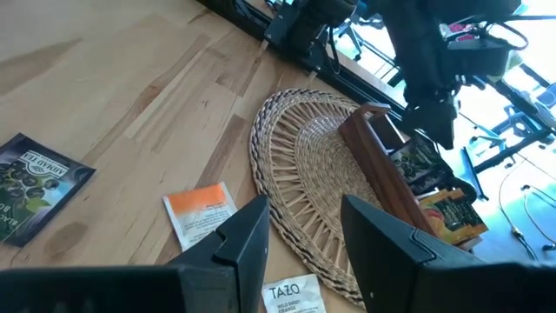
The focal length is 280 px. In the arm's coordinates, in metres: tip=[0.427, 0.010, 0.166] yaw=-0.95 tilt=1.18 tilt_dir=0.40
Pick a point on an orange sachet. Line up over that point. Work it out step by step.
Orange sachet: at (201, 211)
Spot straight below the gripper: below the picture
Error right in the picture ≈ -0.012 m
Error up in the picture ≈ 0.086 m
Picture right, in the arm's axes = (cos(yaw), sin(yaw)) = (cos(-0.95), sin(-0.95)) = (0.582, -0.813)
Picture up, in the arm's axes = (-sin(yaw), cos(yaw)) = (0.813, 0.582)
Move = error right · picture right + error up · picture up = -0.012 · (0.582, -0.813) + 0.086 · (0.813, 0.582) = (0.063, 0.060) m
Goal = tip + move = (0.427, 0.010) + (0.063, 0.060) = (0.490, 0.070) m
Length of the move = √(0.063² + 0.060²) = 0.087 m
Lined up to begin with (within 0.02 m)? 0.087 ≥ 0.02, so no
